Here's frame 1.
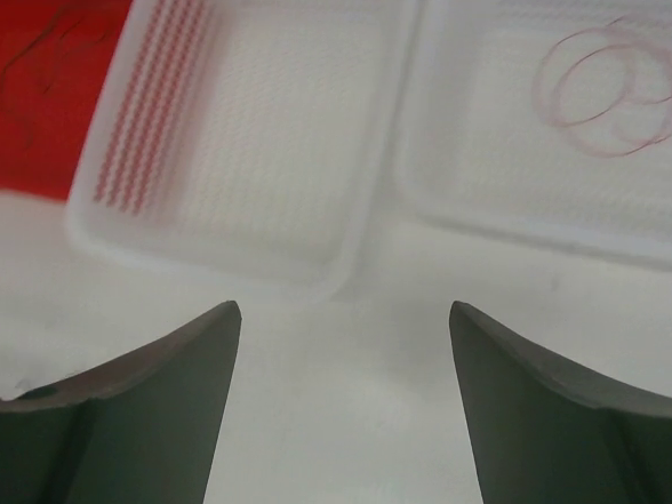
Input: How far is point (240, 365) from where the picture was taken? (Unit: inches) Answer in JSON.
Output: {"estimate_in": 17.7}
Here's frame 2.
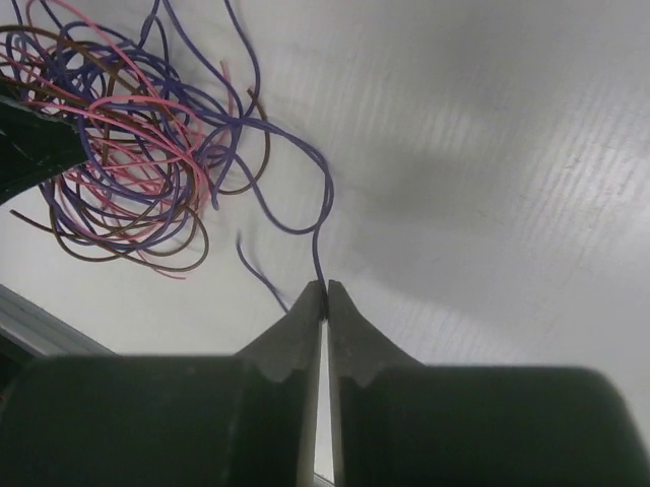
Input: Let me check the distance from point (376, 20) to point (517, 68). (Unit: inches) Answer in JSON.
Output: {"estimate_in": 2.2}
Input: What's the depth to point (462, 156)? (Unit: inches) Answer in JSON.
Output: {"estimate_in": 5.9}
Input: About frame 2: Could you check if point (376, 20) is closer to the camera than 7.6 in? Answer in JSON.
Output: {"estimate": true}
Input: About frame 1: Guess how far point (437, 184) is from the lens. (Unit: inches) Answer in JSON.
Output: {"estimate_in": 17.1}
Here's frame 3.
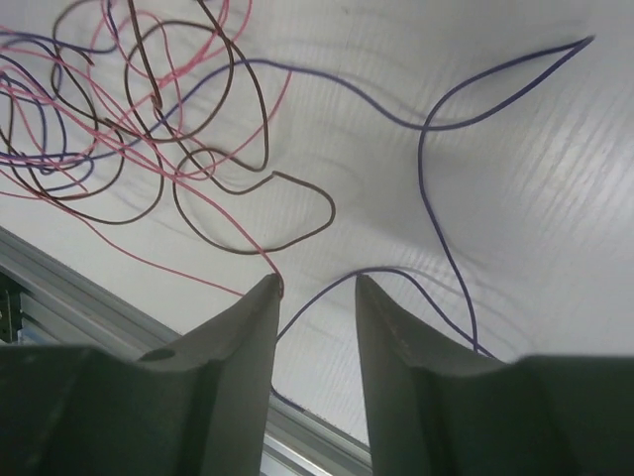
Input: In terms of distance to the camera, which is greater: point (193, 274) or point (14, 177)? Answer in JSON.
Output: {"estimate": "point (14, 177)"}
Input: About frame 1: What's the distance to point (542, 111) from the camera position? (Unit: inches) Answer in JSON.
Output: {"estimate_in": 17.0}
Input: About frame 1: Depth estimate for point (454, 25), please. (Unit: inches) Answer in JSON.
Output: {"estimate_in": 16.3}
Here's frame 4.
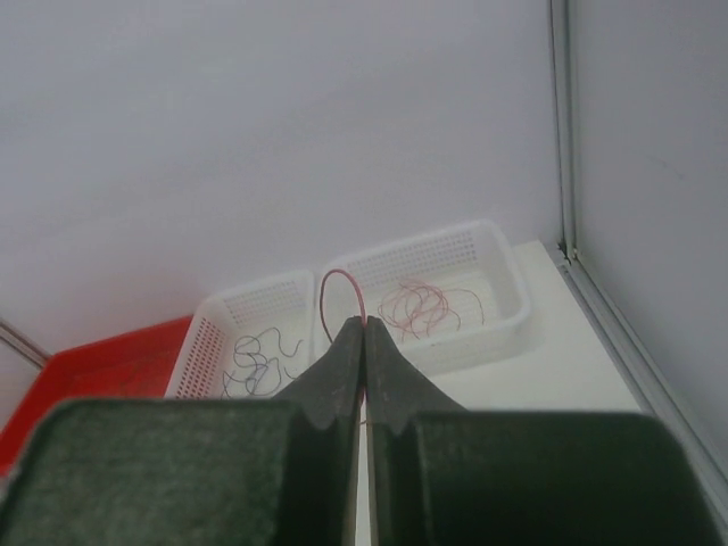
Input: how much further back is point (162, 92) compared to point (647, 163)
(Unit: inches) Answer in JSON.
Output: {"estimate_in": 5.4}
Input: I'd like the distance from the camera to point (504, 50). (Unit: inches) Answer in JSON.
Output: {"estimate_in": 26.2}
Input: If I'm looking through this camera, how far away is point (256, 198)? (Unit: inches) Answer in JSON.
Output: {"estimate_in": 31.7}
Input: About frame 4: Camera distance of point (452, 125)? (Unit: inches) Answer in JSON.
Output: {"estimate_in": 29.0}
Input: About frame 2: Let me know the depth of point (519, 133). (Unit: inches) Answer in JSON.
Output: {"estimate_in": 5.6}
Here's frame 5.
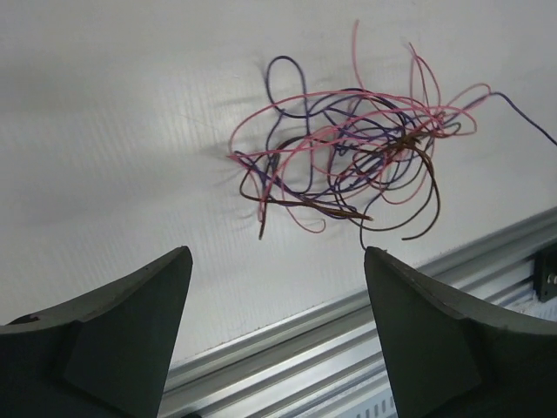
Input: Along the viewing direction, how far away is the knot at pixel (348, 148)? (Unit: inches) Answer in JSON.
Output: {"estimate_in": 10.4}
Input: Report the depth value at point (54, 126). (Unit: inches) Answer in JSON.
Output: {"estimate_in": 7.6}
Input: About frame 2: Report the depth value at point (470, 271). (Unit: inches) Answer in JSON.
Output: {"estimate_in": 6.4}
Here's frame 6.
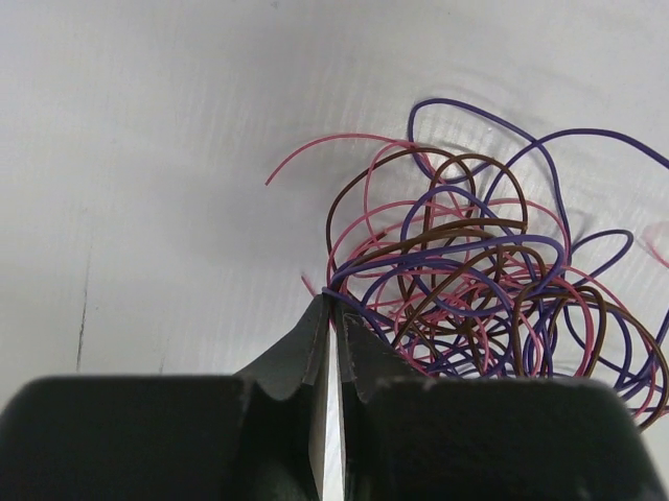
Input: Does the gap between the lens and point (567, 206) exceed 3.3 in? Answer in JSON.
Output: {"estimate": true}
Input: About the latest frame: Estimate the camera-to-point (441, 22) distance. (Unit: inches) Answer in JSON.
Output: {"estimate_in": 5.9}
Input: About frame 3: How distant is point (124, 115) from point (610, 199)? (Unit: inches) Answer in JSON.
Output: {"estimate_in": 10.4}
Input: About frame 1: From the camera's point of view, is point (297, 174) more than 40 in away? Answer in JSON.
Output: {"estimate": false}
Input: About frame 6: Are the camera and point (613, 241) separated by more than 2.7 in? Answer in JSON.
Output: {"estimate": true}
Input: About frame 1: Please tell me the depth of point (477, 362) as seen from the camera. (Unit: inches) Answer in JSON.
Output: {"estimate_in": 4.7}
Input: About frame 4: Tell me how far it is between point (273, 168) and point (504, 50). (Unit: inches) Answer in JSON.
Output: {"estimate_in": 16.3}
